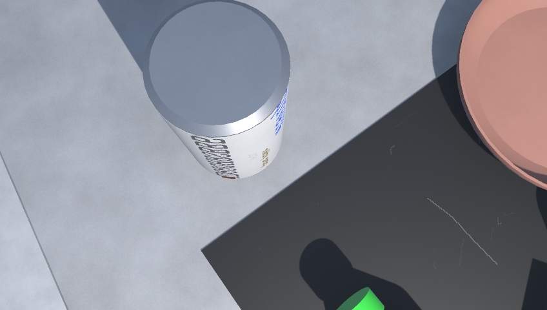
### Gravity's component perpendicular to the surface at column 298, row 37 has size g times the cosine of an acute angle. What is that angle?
~0 deg.

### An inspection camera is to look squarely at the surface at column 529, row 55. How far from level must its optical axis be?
~90 deg.

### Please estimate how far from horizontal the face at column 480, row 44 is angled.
~23 deg.

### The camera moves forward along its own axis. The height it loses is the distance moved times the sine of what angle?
~78 deg.

